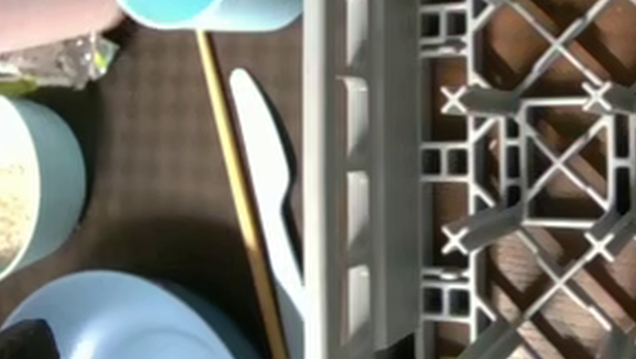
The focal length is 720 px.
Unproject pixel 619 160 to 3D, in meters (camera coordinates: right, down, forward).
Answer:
(0.133, -0.008, 0.303)

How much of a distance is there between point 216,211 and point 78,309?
0.095 meters

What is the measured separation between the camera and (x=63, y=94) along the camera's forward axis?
0.480 m

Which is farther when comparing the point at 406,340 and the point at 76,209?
the point at 76,209

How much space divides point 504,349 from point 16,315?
273mm

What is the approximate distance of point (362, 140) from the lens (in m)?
0.309

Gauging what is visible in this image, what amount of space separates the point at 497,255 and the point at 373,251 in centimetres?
6.8

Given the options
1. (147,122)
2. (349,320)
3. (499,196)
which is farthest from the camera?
(147,122)

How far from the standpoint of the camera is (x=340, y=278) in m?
0.295

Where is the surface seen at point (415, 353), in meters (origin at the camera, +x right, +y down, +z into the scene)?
(0.049, 0.085, 0.359)

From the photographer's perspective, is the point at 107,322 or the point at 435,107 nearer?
the point at 435,107

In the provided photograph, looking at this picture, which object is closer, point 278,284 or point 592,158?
point 592,158

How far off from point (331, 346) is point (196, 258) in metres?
0.161

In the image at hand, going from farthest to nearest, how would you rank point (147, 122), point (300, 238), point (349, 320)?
1. point (147, 122)
2. point (300, 238)
3. point (349, 320)

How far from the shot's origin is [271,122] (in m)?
0.400

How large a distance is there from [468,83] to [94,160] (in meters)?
0.250

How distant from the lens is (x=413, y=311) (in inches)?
13.64

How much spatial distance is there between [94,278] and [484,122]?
8.87 inches

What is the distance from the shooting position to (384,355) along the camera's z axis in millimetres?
332

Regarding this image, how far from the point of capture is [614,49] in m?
0.308

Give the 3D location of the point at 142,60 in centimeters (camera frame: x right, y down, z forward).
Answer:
(-10.2, -7.2, 44.7)

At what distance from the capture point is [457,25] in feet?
1.121

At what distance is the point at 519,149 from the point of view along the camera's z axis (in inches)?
12.81
